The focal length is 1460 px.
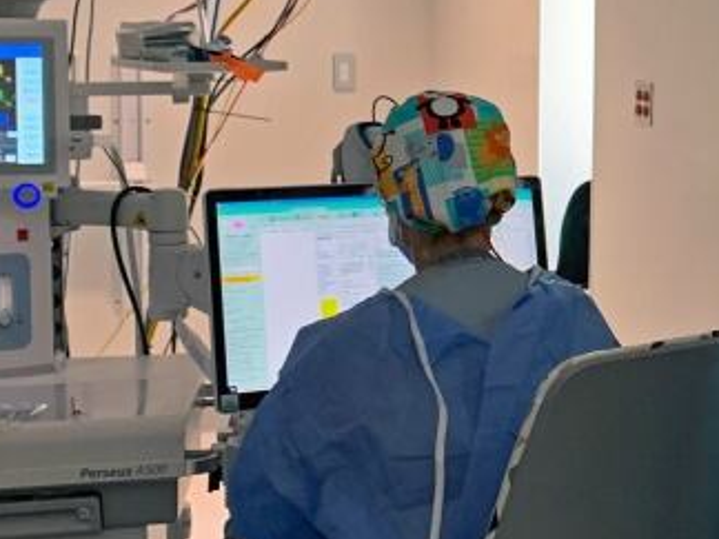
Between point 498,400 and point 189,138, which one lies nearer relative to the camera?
point 498,400

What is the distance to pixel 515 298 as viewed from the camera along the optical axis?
164 centimetres

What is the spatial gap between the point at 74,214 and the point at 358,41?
8.34ft

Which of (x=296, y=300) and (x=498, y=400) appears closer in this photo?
(x=498, y=400)

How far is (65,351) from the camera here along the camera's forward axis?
2.51 meters

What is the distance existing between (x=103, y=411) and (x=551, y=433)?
0.96m

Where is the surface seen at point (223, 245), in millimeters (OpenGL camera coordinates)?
(-203, 38, -2255)

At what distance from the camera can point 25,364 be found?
239cm

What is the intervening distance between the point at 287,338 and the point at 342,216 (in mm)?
206

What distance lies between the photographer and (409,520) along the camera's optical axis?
1.58 meters

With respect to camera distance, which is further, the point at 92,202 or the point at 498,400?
the point at 92,202

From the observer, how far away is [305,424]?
165cm

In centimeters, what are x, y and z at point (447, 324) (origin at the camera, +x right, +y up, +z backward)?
(10, -6, -160)

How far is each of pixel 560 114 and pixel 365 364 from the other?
2.59 meters

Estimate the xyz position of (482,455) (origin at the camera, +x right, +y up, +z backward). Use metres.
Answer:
(0.13, -0.20, -1.57)

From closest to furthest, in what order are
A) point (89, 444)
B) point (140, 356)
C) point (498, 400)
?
point (498, 400), point (89, 444), point (140, 356)

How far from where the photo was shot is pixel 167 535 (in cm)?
243

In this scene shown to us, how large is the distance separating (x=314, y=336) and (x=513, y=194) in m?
0.28

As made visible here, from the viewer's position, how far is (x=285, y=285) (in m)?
2.28

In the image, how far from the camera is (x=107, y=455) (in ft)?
6.89

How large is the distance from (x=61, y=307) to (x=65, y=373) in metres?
0.15

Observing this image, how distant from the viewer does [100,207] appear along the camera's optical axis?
94.3 inches

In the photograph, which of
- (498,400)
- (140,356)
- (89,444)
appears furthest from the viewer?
(140,356)
